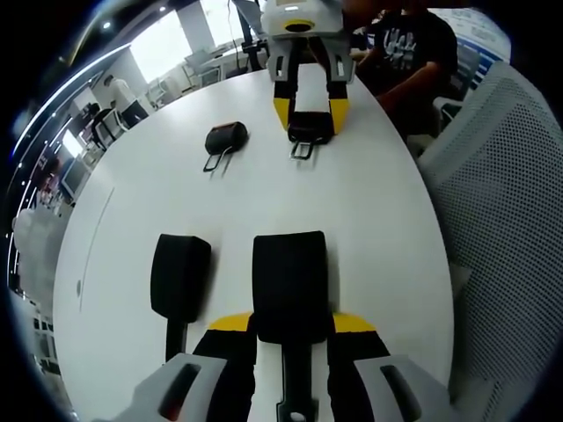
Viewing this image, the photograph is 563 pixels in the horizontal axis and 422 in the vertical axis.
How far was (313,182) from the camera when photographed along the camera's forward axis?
177 mm

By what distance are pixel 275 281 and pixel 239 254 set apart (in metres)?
0.056

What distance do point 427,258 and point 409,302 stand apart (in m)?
0.042

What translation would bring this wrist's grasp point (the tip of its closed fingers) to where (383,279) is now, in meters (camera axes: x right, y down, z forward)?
(0.068, -0.016, 0.010)

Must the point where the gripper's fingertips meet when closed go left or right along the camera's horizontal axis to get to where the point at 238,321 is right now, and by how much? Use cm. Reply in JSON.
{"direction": "left", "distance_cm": 3.2}

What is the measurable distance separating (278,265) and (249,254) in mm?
46

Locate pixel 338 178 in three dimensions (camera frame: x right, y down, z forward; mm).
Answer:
(47, -44, 174)

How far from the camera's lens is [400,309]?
0.112m

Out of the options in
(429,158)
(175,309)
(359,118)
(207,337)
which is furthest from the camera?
(359,118)

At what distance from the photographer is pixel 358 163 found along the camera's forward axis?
0.179 meters

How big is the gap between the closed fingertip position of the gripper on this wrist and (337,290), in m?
0.036

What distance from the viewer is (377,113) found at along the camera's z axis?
0.221 m

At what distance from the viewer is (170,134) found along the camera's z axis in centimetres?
30.9

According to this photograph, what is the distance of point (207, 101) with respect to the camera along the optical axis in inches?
14.05

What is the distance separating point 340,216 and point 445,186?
0.431ft

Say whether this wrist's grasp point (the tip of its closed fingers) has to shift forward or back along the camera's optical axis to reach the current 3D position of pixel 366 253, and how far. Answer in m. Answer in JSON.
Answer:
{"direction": "forward", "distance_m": 0.022}

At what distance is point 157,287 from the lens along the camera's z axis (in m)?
0.122

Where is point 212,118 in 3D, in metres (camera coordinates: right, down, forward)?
(-0.148, -0.202, 0.292)

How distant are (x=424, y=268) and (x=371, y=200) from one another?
77 mm

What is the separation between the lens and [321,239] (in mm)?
118

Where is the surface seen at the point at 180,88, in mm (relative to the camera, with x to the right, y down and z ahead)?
(-2316, -2888, 2648)

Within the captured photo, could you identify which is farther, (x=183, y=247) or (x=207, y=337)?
(x=183, y=247)

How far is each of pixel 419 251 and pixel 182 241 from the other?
19.8 centimetres

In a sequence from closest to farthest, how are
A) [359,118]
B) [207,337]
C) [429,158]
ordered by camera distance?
[207,337], [429,158], [359,118]

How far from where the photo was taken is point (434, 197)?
0.541 feet

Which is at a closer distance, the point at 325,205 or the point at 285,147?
the point at 325,205

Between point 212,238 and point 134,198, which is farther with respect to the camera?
point 134,198
